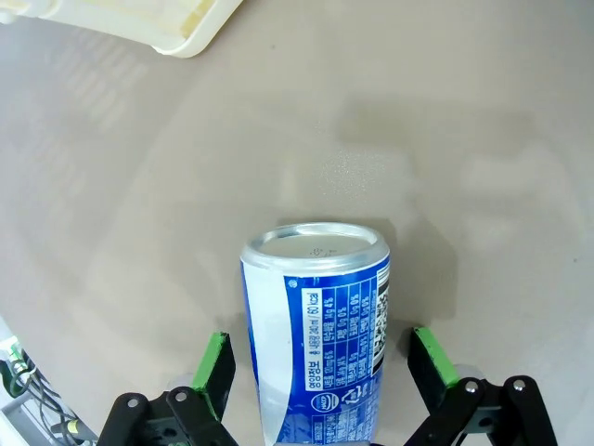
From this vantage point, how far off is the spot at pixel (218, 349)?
122 mm
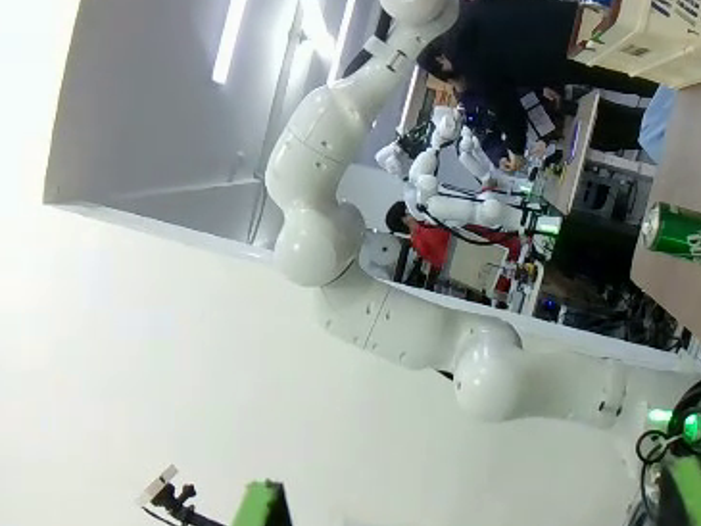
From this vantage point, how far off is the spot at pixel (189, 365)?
2076 mm
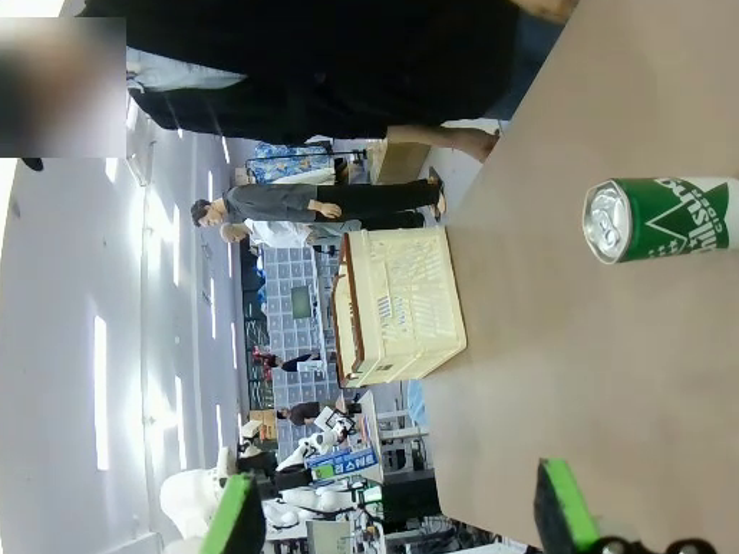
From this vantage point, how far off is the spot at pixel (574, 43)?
529 mm
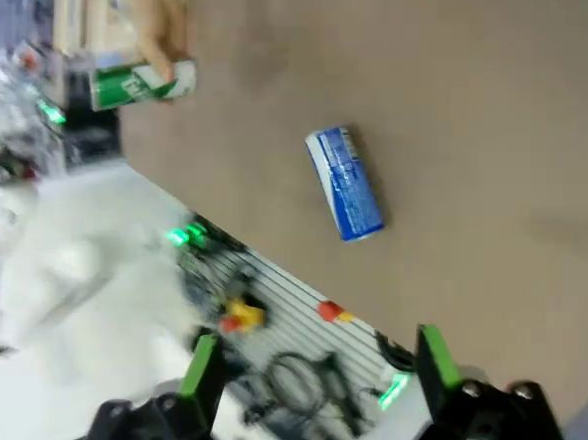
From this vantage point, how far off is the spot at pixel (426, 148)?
362 mm
